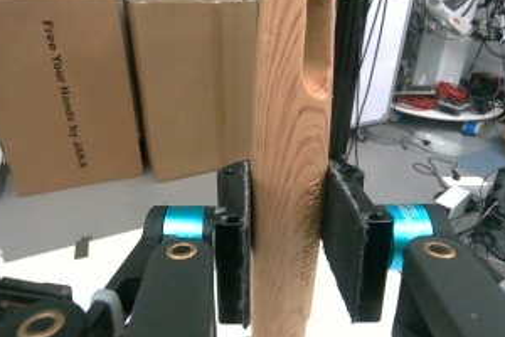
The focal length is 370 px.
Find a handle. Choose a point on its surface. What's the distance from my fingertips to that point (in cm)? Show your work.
Where the fingertips would meet: pixel (278, 199), depth ~ 11.2 cm
Handle: pixel (292, 164), depth ~ 9.4 cm
Ahead = object depth - fingertip depth = 9.4 - 11.2 = -1.8 cm
Right of the fingertips ~ 0.2 cm
Down from the fingertips ~ -1.0 cm
Total distance = sqrt(ahead**2 + right**2 + down**2) = sqrt((-1.8)**2 + 0.2**2 + (-1.0)**2) = 2.1 cm
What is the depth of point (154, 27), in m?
1.623
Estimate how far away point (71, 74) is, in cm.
162.8
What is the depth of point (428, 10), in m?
2.484
